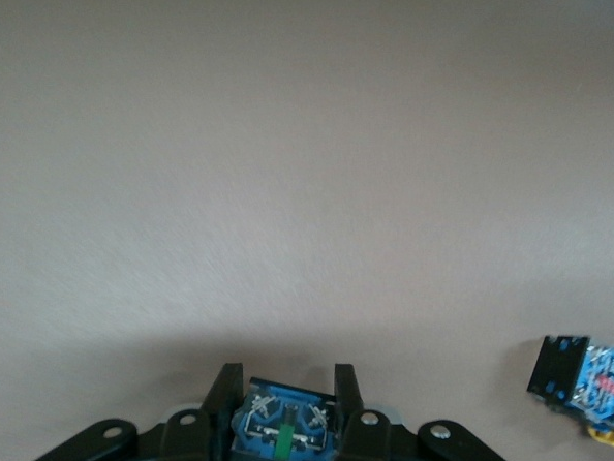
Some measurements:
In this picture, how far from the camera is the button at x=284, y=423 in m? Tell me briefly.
Close to 0.150 m.

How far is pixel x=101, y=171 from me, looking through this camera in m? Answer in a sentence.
The depth is 0.184 m.

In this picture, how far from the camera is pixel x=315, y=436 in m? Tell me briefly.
Depth: 0.148 m.

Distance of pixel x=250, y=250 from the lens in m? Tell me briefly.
About 0.190 m from the camera.

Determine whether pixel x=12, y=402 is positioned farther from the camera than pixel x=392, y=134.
No

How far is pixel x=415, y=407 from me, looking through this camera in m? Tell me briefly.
Roughly 0.192 m from the viewpoint.

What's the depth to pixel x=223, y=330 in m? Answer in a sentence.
I'd estimate 0.182 m.

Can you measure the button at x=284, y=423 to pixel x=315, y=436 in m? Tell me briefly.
Estimated: 0.013 m.

